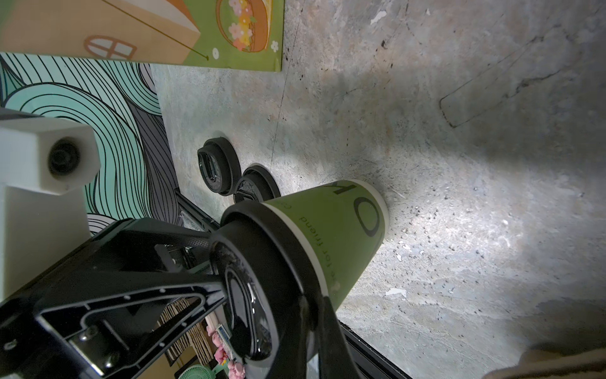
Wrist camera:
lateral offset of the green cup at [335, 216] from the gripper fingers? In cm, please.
Looks like 1.6 centimeters to the right.
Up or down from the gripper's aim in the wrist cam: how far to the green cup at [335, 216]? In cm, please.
Moving 1.6 centimeters up aligns it.
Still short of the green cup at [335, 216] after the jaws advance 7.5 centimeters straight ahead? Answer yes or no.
no
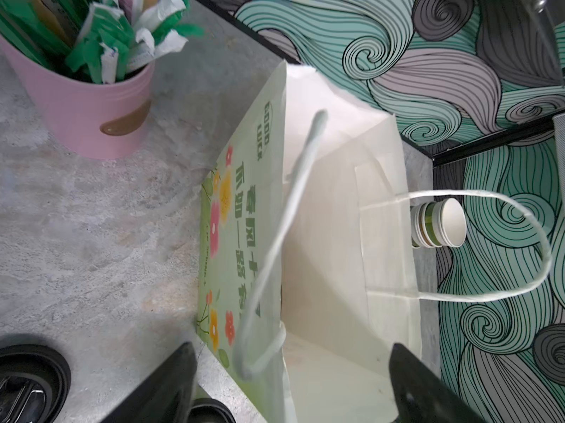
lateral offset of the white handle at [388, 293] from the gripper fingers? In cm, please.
Looks like 9.2 centimeters to the right.
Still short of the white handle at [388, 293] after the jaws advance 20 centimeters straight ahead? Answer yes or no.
no
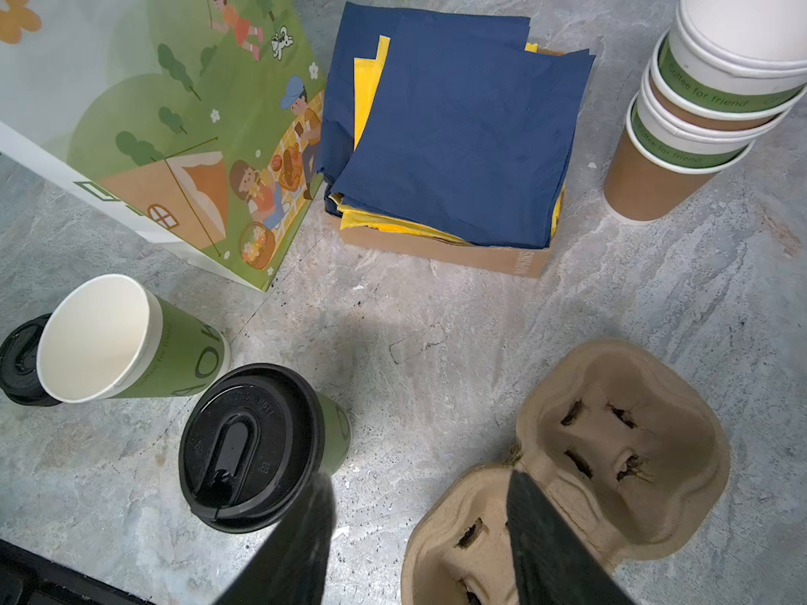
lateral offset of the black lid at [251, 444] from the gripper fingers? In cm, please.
Looks like 9.2 centimeters to the left.
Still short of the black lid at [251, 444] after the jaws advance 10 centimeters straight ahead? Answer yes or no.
no
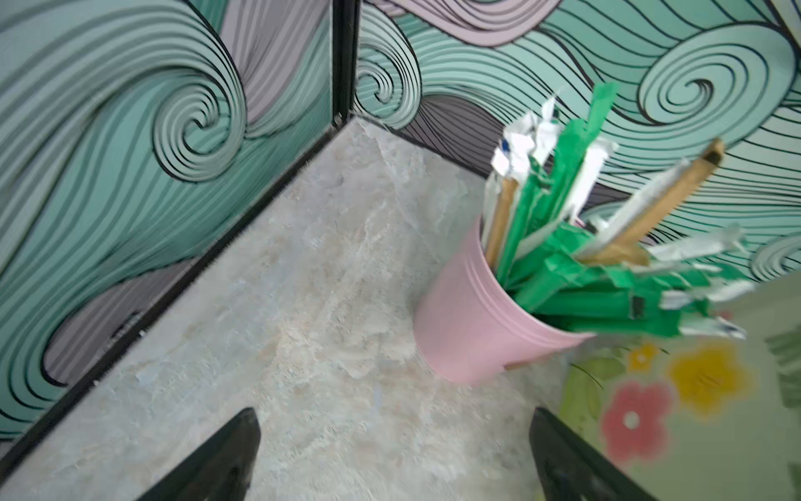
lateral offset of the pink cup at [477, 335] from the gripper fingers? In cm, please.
Looks like 6.3 centimeters to the right.
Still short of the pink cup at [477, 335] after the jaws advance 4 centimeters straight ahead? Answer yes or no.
yes
